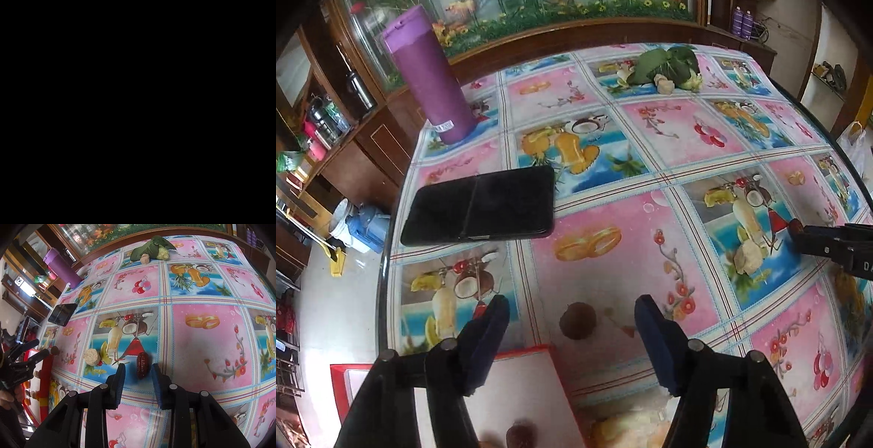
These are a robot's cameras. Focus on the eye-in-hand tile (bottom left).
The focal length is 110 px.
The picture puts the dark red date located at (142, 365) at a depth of 12.9cm.
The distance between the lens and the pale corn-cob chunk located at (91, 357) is 15.3cm.
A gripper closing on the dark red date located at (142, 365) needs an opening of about 1.6cm.
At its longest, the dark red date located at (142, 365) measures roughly 3.4cm.
